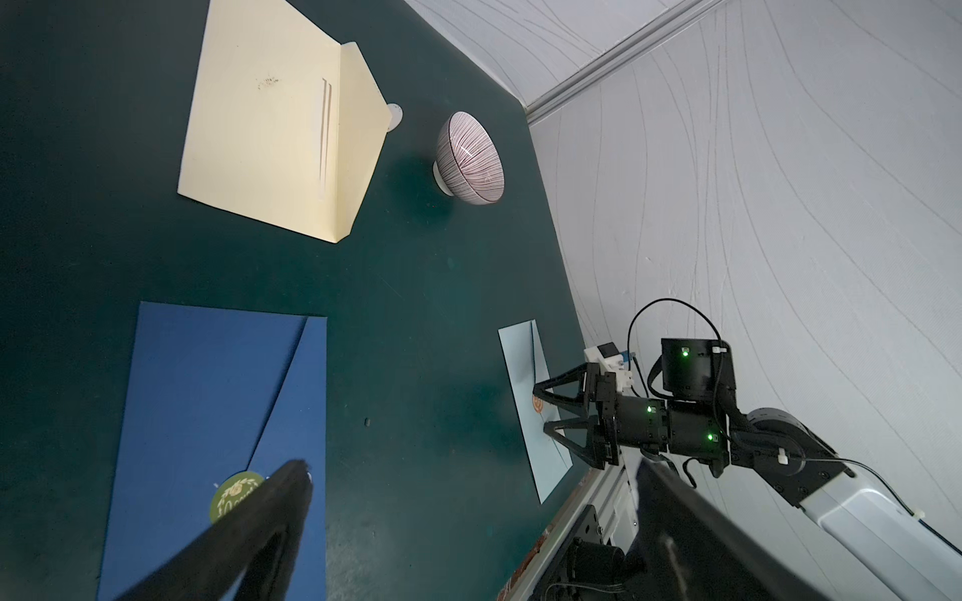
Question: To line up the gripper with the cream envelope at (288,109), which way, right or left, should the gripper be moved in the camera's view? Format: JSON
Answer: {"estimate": "left"}

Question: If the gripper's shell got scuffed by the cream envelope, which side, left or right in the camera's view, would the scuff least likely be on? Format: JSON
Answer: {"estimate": "right"}

